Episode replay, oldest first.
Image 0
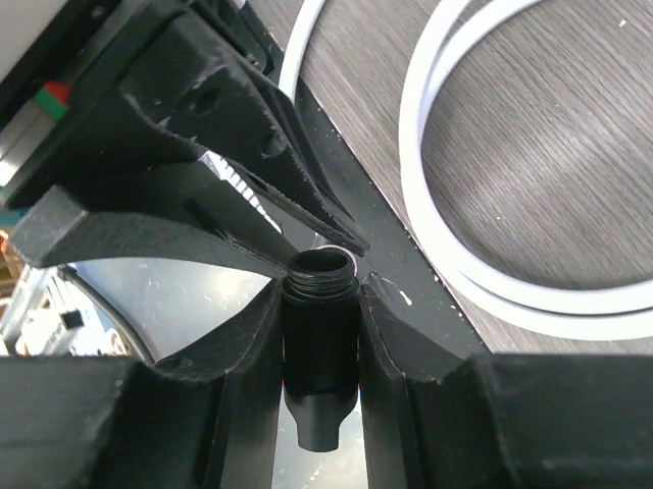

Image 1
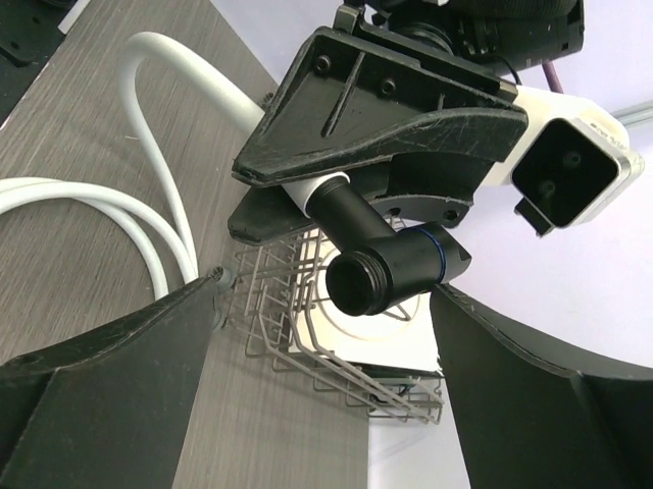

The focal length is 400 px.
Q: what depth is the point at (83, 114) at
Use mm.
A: 393
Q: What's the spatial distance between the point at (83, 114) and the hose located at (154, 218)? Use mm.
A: 123
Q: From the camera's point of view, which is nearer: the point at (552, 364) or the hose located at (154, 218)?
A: point at (552, 364)
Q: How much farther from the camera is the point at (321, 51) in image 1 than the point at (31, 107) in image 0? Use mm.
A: 84
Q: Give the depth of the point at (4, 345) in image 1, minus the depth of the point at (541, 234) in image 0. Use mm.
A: 50
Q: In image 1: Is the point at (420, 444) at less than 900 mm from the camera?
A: yes
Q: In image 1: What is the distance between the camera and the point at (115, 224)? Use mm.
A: 399
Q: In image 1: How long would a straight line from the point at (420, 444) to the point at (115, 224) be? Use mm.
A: 639
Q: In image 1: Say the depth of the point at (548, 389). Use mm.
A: 69
